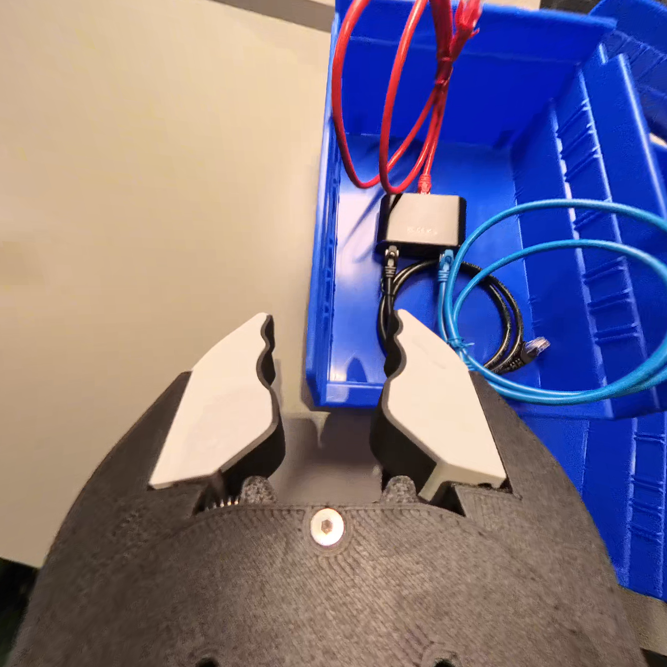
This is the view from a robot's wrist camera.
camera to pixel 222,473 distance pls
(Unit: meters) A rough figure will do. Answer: 0.06 meters.
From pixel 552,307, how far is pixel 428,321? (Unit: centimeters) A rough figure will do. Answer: 10 centimeters.
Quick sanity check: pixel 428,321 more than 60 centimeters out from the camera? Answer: No.
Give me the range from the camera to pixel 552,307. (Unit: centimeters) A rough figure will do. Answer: 24 centimeters.
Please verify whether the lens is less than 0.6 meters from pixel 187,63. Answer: Yes.
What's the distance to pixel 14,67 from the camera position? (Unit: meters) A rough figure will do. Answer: 0.29 meters.
